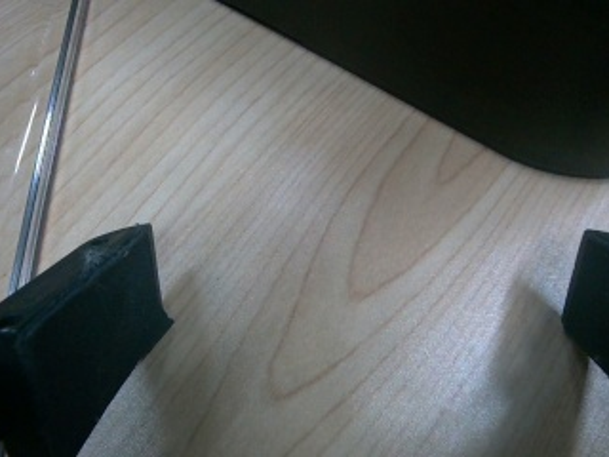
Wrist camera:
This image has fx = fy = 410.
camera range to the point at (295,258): 4 inches
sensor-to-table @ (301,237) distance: 4 inches
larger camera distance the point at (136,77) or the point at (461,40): the point at (136,77)
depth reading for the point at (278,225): 4 inches
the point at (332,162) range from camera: 4 inches
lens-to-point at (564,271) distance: 4 inches
